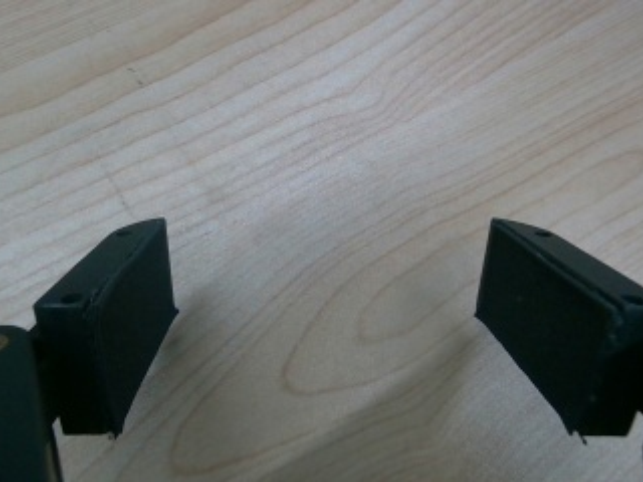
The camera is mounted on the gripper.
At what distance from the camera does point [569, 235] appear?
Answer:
12.2 centimeters
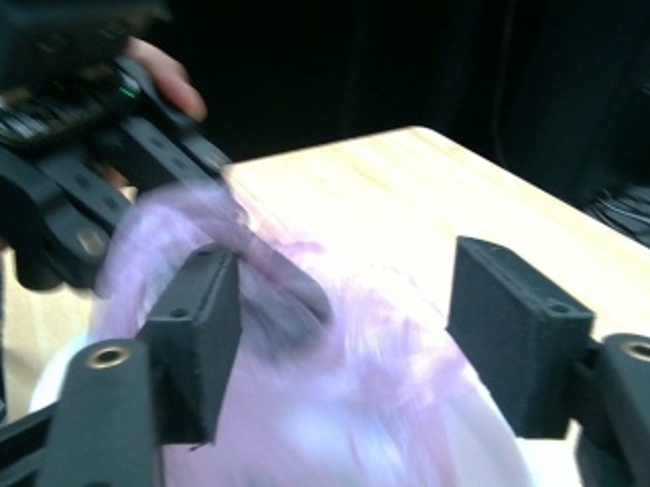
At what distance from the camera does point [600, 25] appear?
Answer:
135.2 centimeters
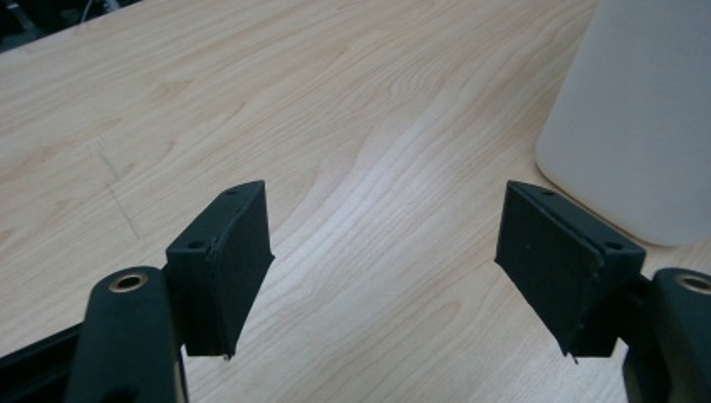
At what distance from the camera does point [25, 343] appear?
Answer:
19.3 centimeters
